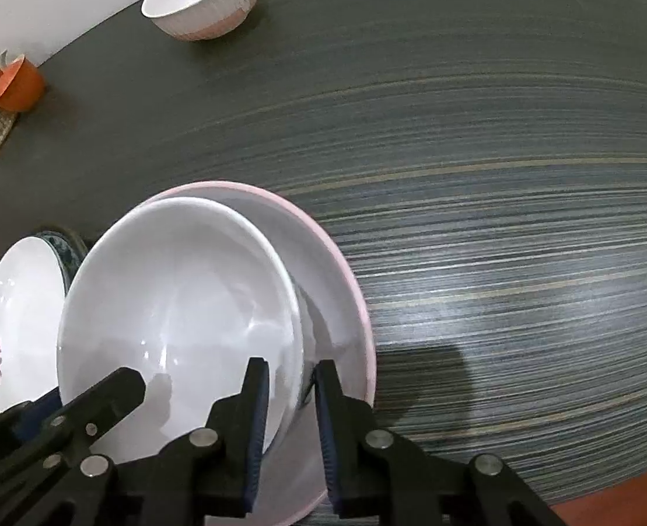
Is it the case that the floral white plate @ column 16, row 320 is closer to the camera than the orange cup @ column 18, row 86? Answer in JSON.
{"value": true}
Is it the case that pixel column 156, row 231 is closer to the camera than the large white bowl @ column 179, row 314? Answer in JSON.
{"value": true}
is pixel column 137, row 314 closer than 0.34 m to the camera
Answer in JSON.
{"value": true}
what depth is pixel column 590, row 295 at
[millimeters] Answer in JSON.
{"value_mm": 168}
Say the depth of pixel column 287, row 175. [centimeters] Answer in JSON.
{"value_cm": 23.0}
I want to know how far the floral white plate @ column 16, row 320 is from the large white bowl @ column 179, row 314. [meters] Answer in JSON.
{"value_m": 0.236}
